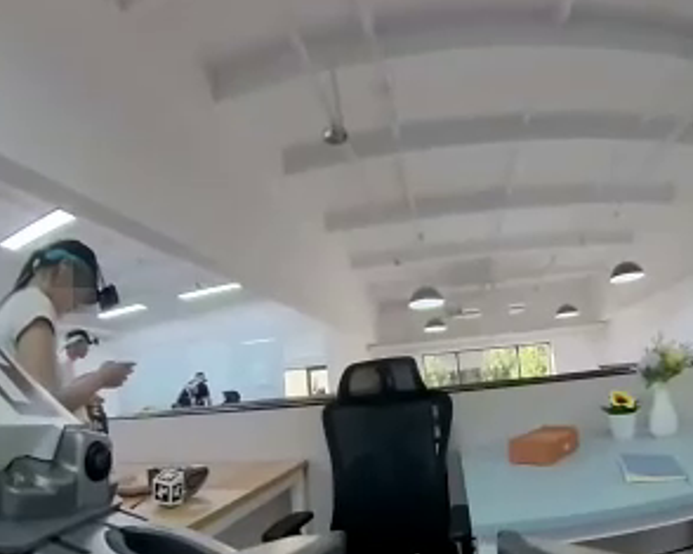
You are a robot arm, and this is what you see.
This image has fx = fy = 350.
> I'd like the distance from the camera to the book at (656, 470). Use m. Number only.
0.55
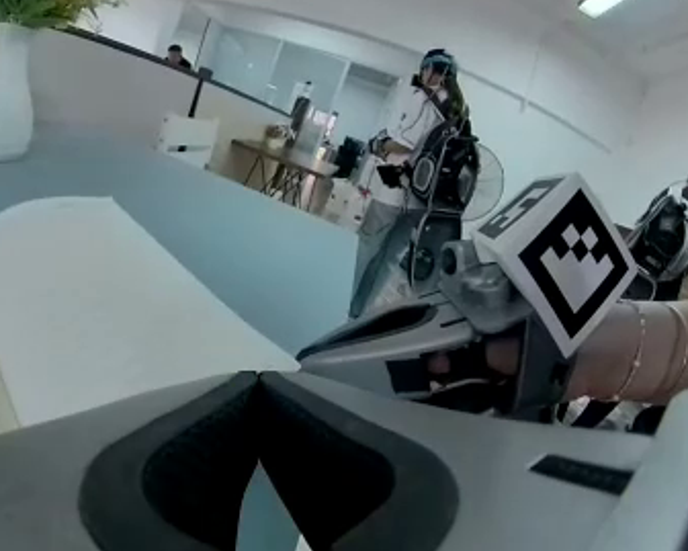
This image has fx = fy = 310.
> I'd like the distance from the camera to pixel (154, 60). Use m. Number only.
0.71
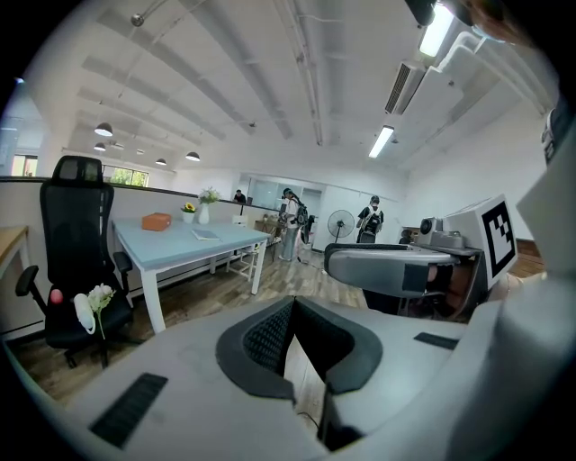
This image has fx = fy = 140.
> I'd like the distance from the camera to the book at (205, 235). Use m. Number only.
0.82
